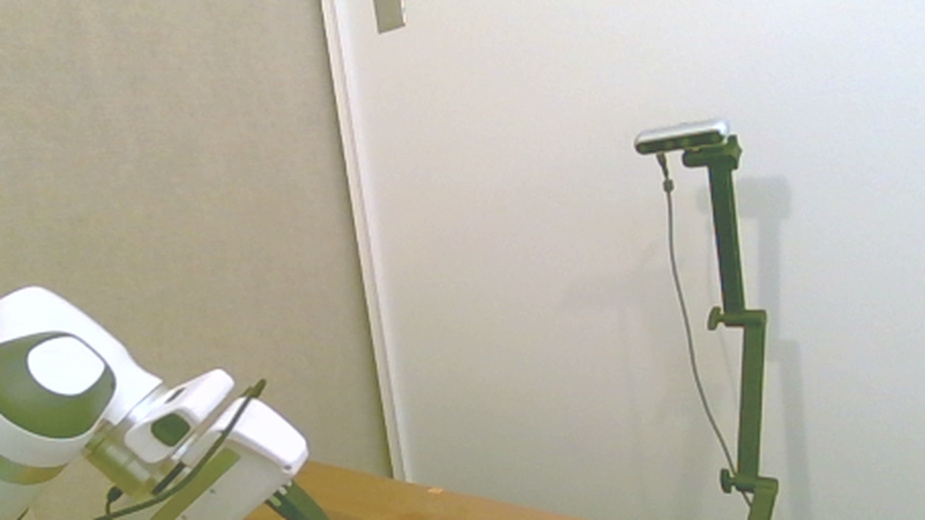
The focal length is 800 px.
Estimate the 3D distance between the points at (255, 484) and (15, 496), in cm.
17.3
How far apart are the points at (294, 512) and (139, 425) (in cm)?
14.2
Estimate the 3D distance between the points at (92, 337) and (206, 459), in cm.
13.2
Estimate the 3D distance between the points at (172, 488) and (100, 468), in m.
0.060
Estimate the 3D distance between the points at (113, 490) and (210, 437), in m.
0.136
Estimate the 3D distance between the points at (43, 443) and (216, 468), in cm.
14.5
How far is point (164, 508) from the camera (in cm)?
68.1
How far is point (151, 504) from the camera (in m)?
0.678
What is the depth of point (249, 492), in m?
0.651
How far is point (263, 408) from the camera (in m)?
0.644
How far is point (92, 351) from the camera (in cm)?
59.6
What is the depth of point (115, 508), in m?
0.707
